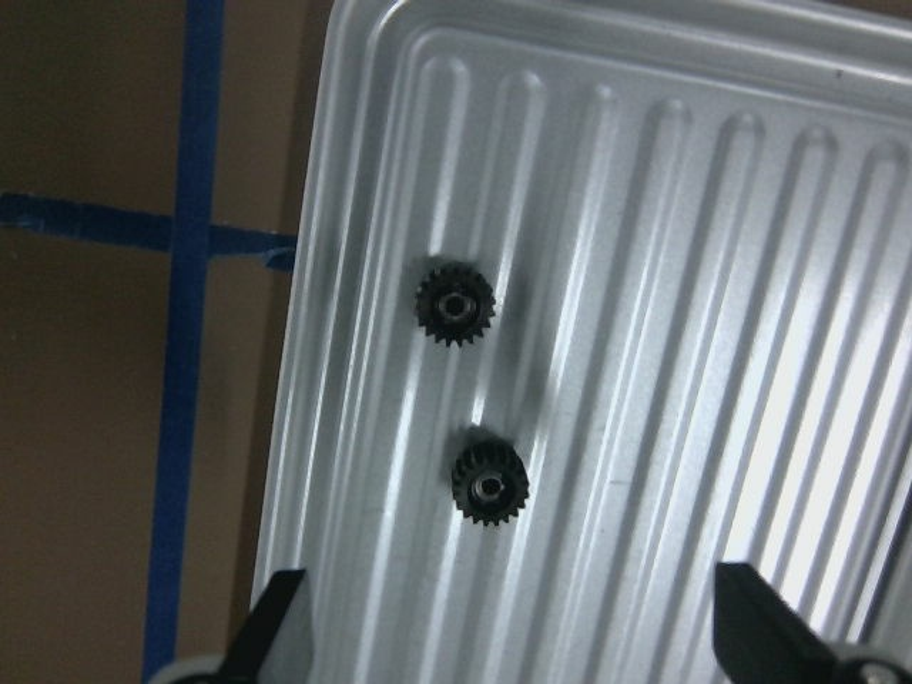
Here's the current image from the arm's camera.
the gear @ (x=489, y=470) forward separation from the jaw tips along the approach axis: 0.03m
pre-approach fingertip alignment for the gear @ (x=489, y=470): left by 0.00m and up by 0.02m
